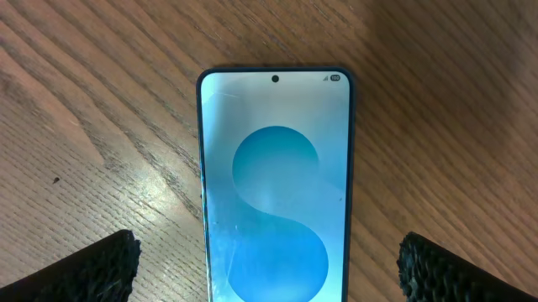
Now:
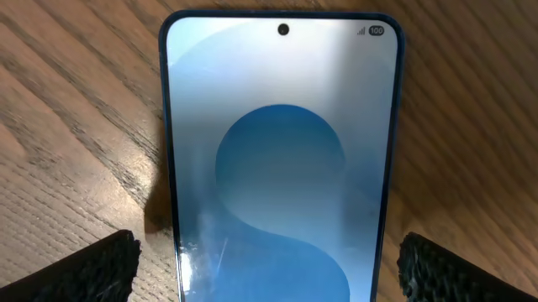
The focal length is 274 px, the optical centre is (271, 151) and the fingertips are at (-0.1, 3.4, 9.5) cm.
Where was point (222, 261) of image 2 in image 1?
[236, 235]
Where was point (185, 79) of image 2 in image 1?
[213, 111]
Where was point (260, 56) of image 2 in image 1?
[261, 95]
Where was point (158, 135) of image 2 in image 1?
[193, 148]
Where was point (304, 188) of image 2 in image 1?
[292, 182]
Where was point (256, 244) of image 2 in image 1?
[259, 222]
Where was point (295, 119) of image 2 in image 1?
[285, 135]
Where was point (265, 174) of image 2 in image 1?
[265, 172]
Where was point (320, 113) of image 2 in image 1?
[301, 131]
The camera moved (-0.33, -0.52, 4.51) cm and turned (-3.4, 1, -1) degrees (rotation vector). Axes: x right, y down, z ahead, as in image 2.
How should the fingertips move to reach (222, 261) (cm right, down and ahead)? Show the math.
Same point in image 1: (236, 235)
Lens distortion: small
With the camera's turn undone = (236, 235) rotated by (3.4, -1, 1) degrees = (230, 217)
Shift in y = 217 - 261 = -44 px
Pixels from centre = 217 - 151 = 66 px
Depth = (focal length * move down - pixels from centre * move ahead) / shift = (274 * (-0.52) - 66 * 4.51) / (-44) = (-142.48 - 297.66) / (-44) = -440.14 / (-44) = 10.0 cm
Right of the camera = (x - centre x) * depth / focal length = (222 - 271) * 10.0 / 274 = -1.8 cm
Down from the camera = (y - centre y) * depth / focal length = (261 - 151) * 10.0 / 274 = 4.0 cm
Offset = (right, down, depth) - fingertips = (-1.8, 4.0, 10.0) - (-0.1, 3.4, 9.5) = (-1.7, 0.6, 0.5) cm
Would closing now pinch that exact spot? yes
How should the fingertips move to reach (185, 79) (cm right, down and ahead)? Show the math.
Same point in image 1: (213, 111)
Lens distortion: small
With the camera's turn undone = (213, 111) rotated by (3.4, -1, 1) degrees = (208, 93)
Shift in x = 208 - 185 = 23 px
Pixels from centre = 208 - 271 = -63 px
Depth = (focal length * move right - pixels from centre * move ahead) / shift = (274 * (-0.33) - (-63) * 4.51) / 23 = (-90.42 - (-284.13)) / 23 = 193.71 / 23 = 8.4 cm
Right of the camera = (x - centre x) * depth / focal length = (185 - 271) * 8.4 / 274 = -2.6 cm
Down from the camera = (y - centre y) * depth / focal length = (79 - 151) * 8.4 / 274 = -2.2 cm
Offset = (right, down, depth) - fingertips = (-2.6, -2.2, 8.4) - (-0.1, 3.4, 9.5) = (-2.5, -5.6, -1.1) cm
Would closing now pinch that exact spot? no
